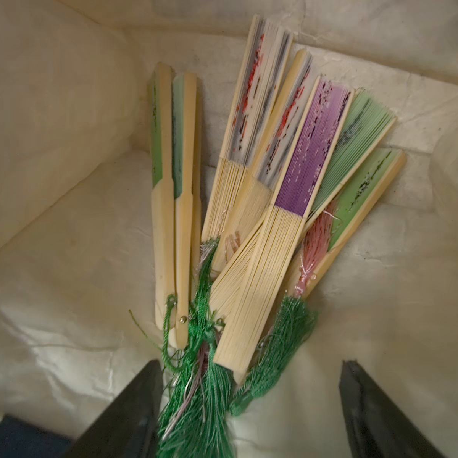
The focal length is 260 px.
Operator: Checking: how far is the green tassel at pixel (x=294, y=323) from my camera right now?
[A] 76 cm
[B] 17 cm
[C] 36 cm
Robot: B
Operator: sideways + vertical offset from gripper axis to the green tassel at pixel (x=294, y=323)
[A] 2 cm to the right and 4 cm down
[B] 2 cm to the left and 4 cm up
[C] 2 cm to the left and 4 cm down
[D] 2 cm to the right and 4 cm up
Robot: A
